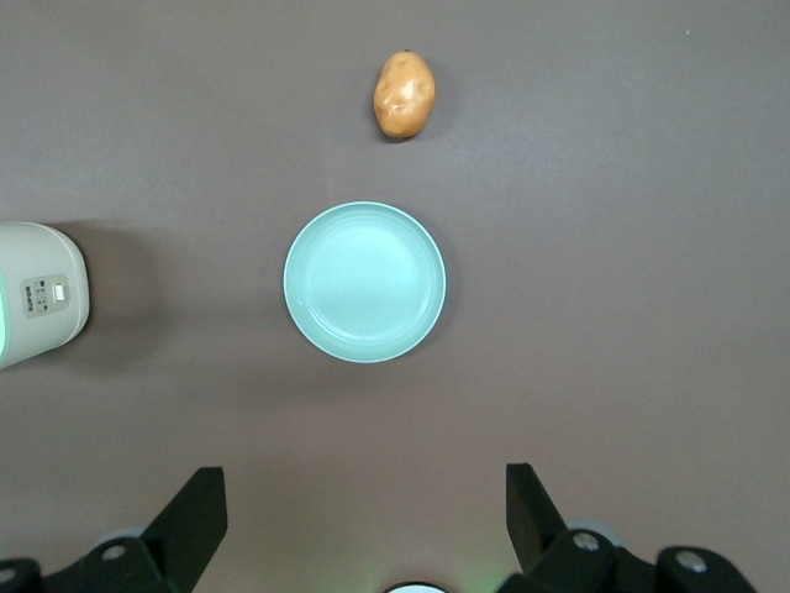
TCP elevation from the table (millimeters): 454
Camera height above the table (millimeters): 598
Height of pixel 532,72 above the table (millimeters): 0
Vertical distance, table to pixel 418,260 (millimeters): 16
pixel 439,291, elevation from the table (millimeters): 25
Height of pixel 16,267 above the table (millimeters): 123
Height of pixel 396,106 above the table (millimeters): 54
